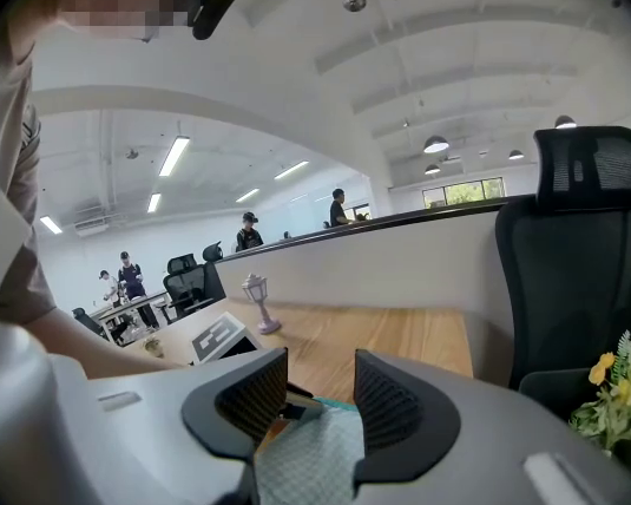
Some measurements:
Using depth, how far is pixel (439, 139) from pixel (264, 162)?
roughly 4.6m
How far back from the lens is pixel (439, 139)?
roughly 2.6m
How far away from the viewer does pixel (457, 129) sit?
roughly 4.1m
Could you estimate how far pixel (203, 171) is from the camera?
roughly 4.4m
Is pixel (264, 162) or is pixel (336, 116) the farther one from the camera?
pixel (264, 162)
